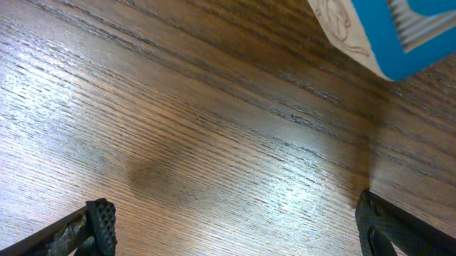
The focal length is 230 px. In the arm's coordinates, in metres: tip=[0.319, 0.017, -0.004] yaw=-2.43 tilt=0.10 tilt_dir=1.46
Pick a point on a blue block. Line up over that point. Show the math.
Blue block: pixel (388, 32)
Where the gripper would land: (227, 197)
Gap right in the image ≈ 0.028 m
Gap up in the image ≈ 0.072 m
Image right, in the arm's axes = (cos(yaw), sin(yaw)) = (cos(-2.43), sin(-2.43)) = (-0.757, -0.653)
Image up, in the arm's axes = (-sin(yaw), cos(yaw)) = (0.653, -0.757)
Move = gap right × image right + gap up × image up = 0.028 × (-0.757, -0.653) + 0.072 × (0.653, -0.757) = (0.026, -0.073) m
Target = tip + move = (0.319, 0.017) + (0.026, -0.073) = (0.345, -0.056) m
Distance to move = √(0.026² + (-0.073)²) = 0.077 m
Lined up to begin with (within 0.02 m)? 0.077 ≥ 0.02, so no
